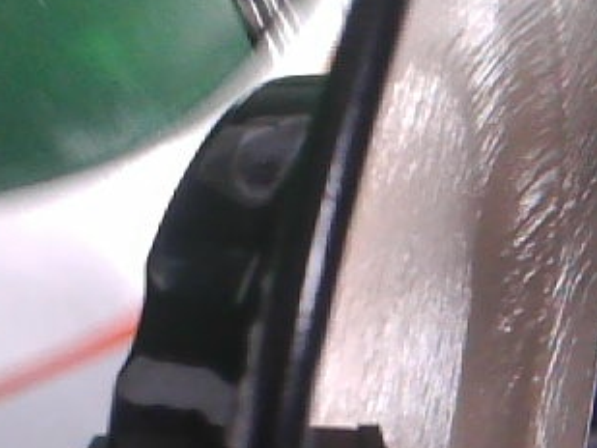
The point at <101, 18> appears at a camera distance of 53.8cm.
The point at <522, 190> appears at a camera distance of 23.2cm.
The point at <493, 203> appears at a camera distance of 22.4cm.
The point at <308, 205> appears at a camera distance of 8.9cm.
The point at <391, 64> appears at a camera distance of 9.5cm.
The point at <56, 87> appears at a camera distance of 49.6cm.
